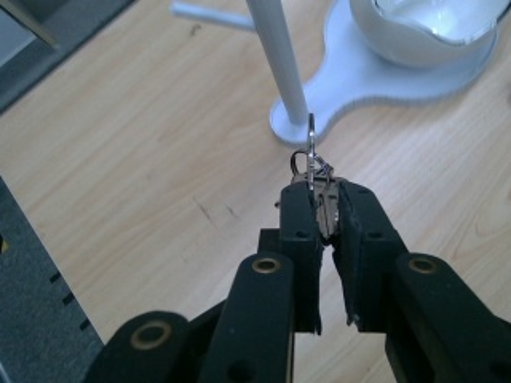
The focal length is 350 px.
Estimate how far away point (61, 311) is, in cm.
100.1
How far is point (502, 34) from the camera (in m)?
0.340
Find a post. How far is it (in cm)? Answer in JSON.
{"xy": [278, 55], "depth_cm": 24.2}
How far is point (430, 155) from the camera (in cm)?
31.7
